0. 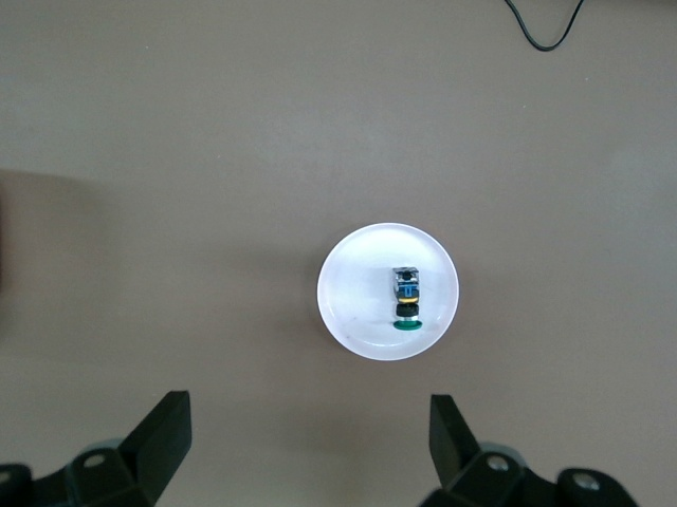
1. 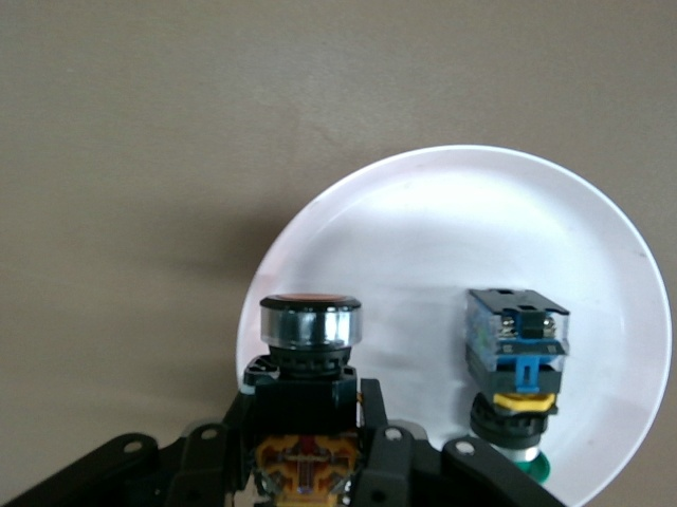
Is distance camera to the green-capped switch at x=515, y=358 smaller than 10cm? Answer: no
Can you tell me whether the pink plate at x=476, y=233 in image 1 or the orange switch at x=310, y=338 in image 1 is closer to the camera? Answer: The orange switch.
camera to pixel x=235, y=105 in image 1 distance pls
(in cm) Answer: Around 17.5cm.
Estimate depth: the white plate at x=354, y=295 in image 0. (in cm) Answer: About 55.1cm.
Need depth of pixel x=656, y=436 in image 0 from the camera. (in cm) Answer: 57.6cm, roughly.
